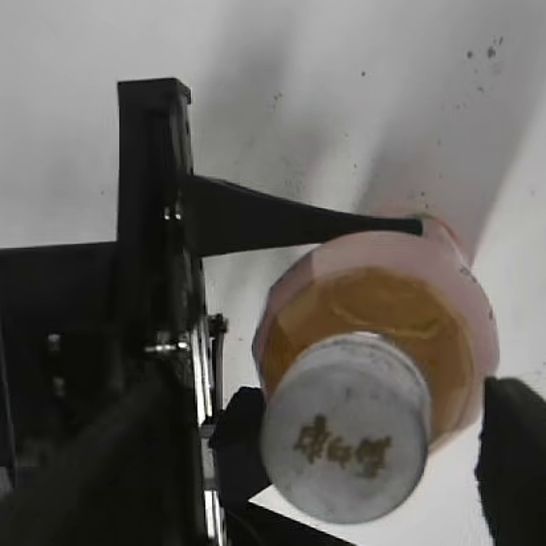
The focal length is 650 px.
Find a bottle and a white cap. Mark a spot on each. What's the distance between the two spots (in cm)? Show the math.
Bottle: pixel (377, 351), depth ≈ 12.1 cm
White cap: pixel (347, 423), depth ≈ 11.2 cm
Offset in the image plane ≈ 1.3 cm
Depth offset = 12.1 - 11.2 = 0.9 cm
Total distance = √(offset in the image plane² + depth offset²) = √(1.3² + 0.9²) = 1.6 cm
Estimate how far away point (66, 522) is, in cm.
7.7
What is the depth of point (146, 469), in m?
0.10
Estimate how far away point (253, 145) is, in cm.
32.6
